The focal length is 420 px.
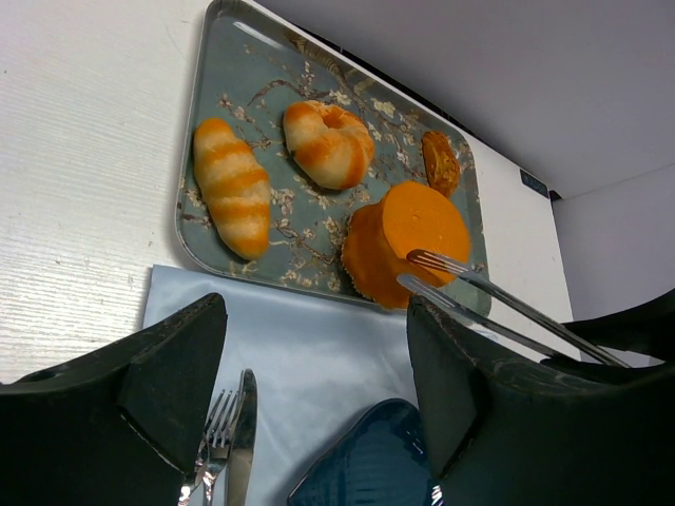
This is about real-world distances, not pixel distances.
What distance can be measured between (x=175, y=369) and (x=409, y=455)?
38.3cm

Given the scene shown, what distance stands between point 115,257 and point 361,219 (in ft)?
0.75

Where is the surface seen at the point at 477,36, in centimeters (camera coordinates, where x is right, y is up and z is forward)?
(20.0, 29.9, 55.6)

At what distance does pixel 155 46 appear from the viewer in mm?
381

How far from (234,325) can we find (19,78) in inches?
9.75

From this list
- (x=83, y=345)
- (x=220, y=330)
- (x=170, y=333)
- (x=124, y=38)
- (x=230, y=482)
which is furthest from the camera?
(x=124, y=38)

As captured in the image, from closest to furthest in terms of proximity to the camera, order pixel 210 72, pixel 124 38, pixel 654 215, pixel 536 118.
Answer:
1. pixel 124 38
2. pixel 210 72
3. pixel 536 118
4. pixel 654 215

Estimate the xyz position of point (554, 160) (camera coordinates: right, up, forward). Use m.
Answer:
(0.431, 0.185, 0.788)

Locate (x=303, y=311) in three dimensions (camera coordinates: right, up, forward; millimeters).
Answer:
(-25, -52, 397)

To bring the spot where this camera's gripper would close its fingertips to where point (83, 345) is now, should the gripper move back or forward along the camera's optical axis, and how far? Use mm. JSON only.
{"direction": "forward", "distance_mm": 137}

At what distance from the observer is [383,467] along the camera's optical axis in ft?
1.30

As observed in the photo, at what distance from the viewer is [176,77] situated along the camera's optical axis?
1.267ft

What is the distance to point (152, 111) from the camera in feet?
1.19

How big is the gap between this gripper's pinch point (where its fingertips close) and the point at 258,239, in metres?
0.22

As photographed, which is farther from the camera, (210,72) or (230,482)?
(210,72)

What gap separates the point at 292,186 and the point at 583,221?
71.3 cm

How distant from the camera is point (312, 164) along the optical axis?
1.389ft

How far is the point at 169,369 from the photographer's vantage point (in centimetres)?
9.7

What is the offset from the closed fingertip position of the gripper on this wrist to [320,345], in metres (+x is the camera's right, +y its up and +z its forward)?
(-0.004, -0.069, 0.255)

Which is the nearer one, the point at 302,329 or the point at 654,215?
the point at 302,329

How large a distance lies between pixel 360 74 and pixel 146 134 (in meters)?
0.30

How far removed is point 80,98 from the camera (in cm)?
32.8

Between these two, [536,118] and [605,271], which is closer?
[536,118]

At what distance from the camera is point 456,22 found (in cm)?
53.6

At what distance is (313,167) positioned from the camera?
0.42 meters

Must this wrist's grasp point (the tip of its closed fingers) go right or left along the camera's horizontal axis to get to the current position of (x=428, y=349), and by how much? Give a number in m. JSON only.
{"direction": "right", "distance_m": 0.033}

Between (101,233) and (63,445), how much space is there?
0.948ft
